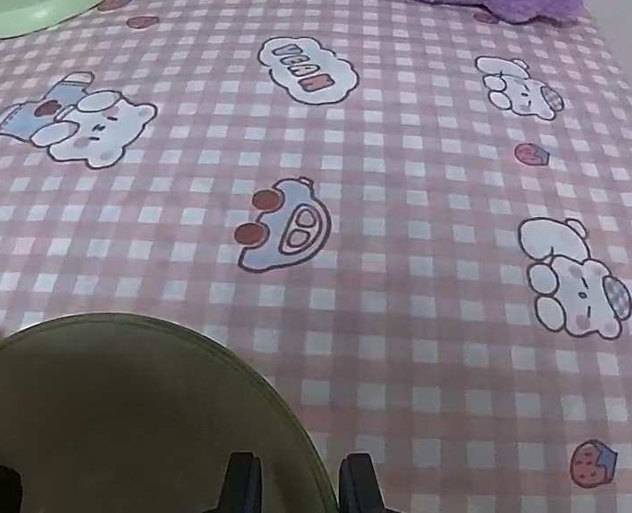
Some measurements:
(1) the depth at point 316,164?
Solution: 12.5 in
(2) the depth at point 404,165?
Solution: 12.5 in
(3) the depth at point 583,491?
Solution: 7.9 in
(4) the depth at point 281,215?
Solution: 11.5 in
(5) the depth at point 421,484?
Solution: 8.1 in
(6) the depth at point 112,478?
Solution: 5.3 in
